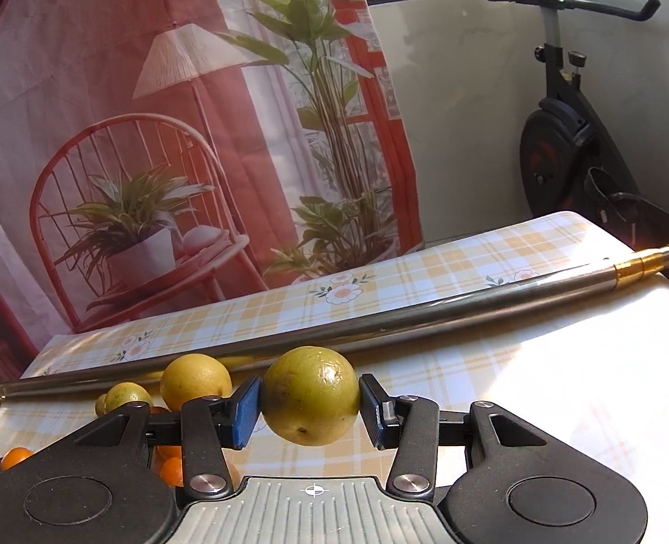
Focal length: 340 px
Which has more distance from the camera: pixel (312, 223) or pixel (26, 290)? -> Looks like pixel (312, 223).
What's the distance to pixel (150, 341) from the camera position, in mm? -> Looks like 387mm.
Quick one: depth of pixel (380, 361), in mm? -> Around 263mm.
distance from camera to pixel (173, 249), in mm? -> Estimated at 636mm.
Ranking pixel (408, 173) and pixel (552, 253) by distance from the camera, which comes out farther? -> It's pixel (408, 173).
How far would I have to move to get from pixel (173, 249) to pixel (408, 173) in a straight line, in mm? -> Somewhere around 623mm.
